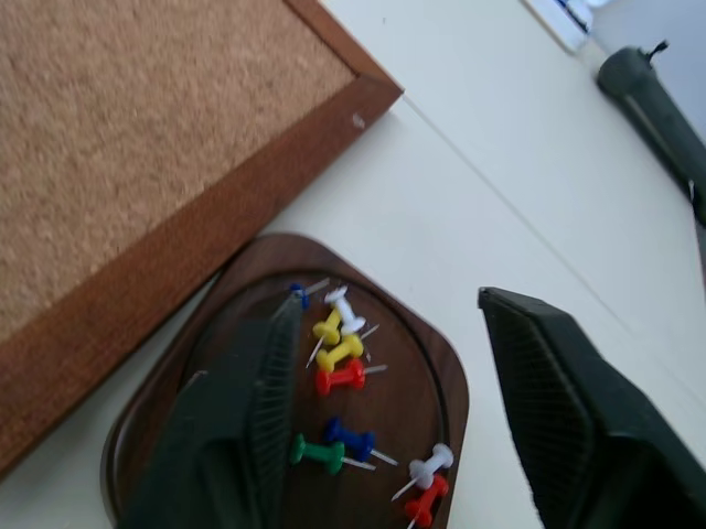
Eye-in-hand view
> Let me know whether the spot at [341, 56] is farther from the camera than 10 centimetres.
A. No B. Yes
B
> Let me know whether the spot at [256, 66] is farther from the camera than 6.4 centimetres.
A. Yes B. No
A
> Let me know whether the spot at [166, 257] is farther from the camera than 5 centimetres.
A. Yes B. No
A
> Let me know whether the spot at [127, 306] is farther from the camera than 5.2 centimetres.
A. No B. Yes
B
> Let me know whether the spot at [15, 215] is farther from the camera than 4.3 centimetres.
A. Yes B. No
A
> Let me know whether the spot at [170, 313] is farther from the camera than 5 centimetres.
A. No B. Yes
B
